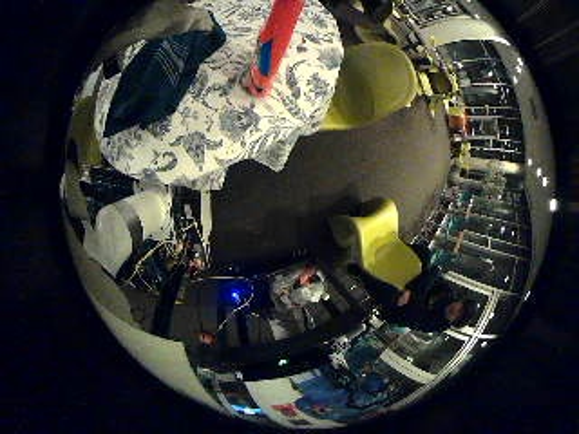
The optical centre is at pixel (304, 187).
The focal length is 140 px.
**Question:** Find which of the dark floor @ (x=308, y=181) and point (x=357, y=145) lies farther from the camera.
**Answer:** point (x=357, y=145)

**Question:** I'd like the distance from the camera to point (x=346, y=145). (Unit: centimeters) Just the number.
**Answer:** 142.5

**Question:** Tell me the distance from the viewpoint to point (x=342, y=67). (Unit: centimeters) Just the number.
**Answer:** 64.2

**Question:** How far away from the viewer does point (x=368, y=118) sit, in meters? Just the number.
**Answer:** 0.664

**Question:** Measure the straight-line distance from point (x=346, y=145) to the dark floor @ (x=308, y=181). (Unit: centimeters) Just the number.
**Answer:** 58.8

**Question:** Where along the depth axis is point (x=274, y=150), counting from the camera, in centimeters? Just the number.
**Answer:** 42.9

